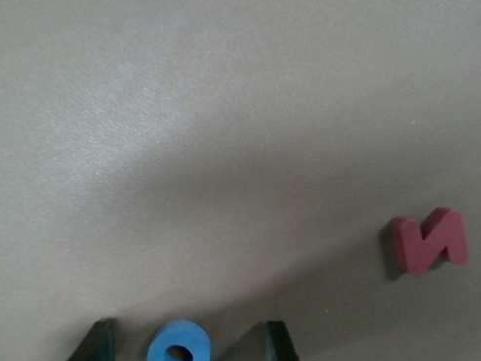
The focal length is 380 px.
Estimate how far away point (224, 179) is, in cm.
14.8
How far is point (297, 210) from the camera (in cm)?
14.9
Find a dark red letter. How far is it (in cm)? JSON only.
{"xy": [428, 241], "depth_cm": 14.4}
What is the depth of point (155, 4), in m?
0.141
